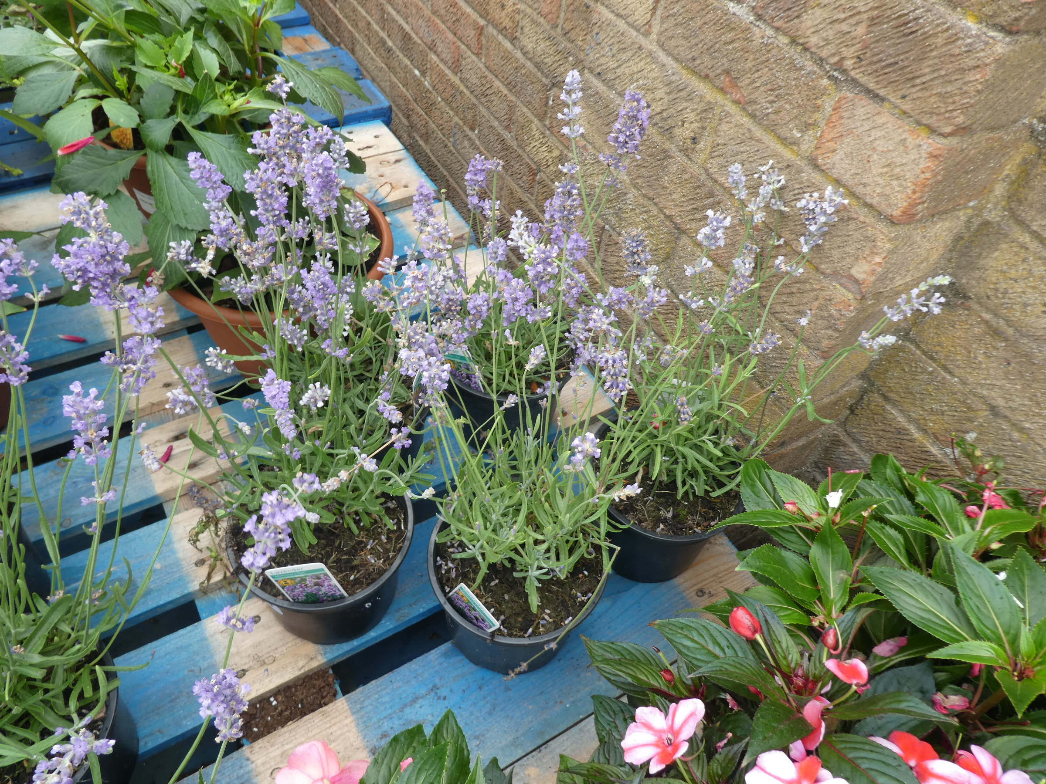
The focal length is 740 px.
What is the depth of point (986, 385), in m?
0.738
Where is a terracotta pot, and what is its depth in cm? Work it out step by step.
Position in the image: (249, 319)
Endpoints: (212, 336), (391, 231)
Size in pixels = √((391 - 212)² + (336 - 231)²) = 208 px
Physical size ≈ 25.2 cm
Depth = focal length · physical size / size in pixels = 740 · 25.2 / 208 = 89.7 cm
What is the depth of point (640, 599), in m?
0.848
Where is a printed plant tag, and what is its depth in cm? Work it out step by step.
Position in the image: (307, 583)
Endpoints: (266, 574), (348, 594)
Size in pixels = √((348 - 266)² + (594 - 574)²) = 84 px
Physical size ≈ 7.7 cm
Depth = focal length · physical size / size in pixels = 740 · 7.7 / 84 = 67.8 cm
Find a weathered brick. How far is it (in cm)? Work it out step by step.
Position in the image: (907, 160)
Endpoints: (817, 143), (995, 179)
Size in pixels = √((995 - 817)² + (179 - 143)²) = 182 px
Physical size ≈ 16.1 cm
Depth = focal length · physical size / size in pixels = 740 · 16.1 / 182 = 65.5 cm
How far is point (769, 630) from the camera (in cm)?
56.0
